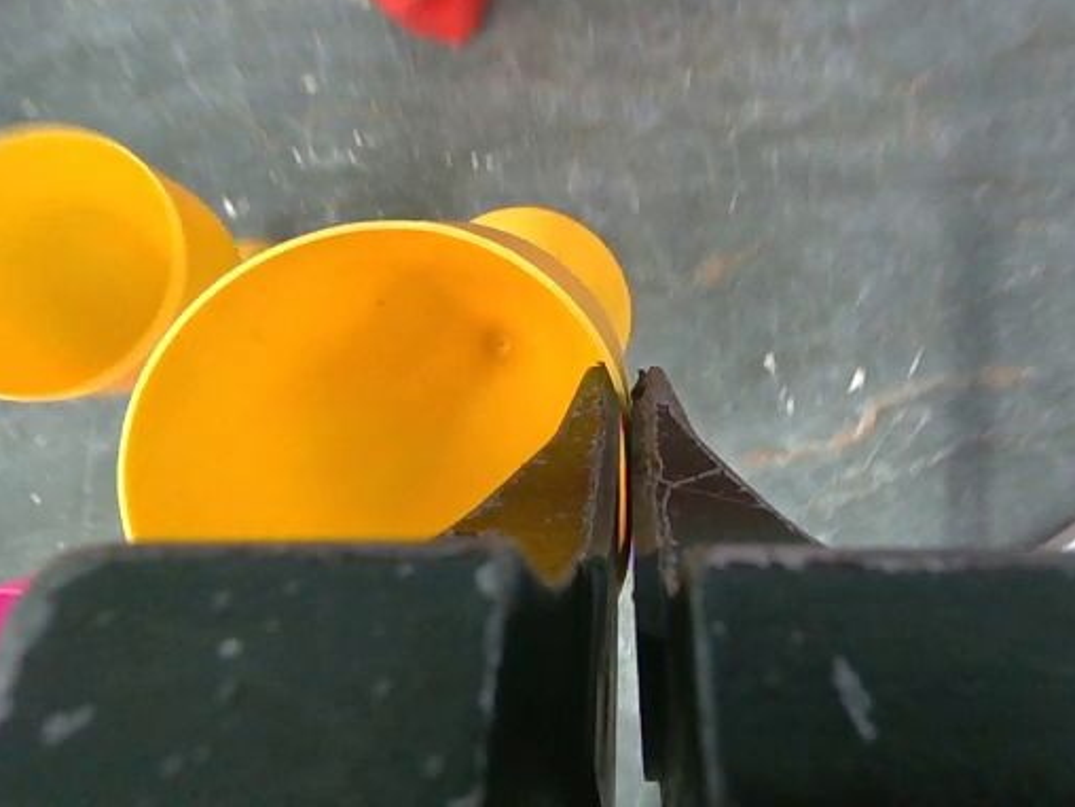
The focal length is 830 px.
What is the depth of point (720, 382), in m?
0.426
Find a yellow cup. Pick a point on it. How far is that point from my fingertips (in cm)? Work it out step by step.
Where the fingertips would meet: at (628, 395), depth: about 14.9 cm
Yellow cup: at (369, 378), depth: about 17.4 cm
Forward = object depth - fingertip depth = 17.4 - 14.9 = 2.5 cm
Right of the fingertips: about -5.5 cm
Down from the fingertips: about -0.1 cm
Straight-line distance = sqrt(forward^2 + right^2 + down^2) = sqrt(2.5^2 + (-5.5)^2 + (-0.1)^2) = 6.0 cm
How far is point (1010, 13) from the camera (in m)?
0.464
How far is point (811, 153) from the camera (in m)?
0.444
